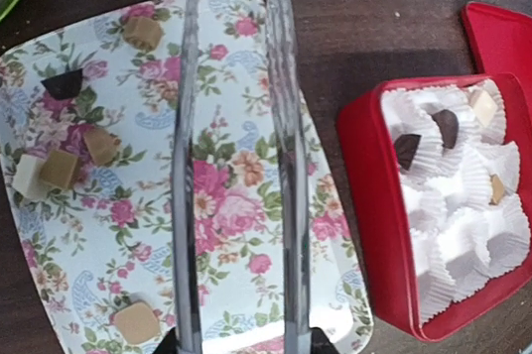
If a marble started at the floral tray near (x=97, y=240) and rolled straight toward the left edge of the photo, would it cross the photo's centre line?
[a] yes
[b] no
b
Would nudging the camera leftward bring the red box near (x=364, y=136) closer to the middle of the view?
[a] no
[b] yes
a
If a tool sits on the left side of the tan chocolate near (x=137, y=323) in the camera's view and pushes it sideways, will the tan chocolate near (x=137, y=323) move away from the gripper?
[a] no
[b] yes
a
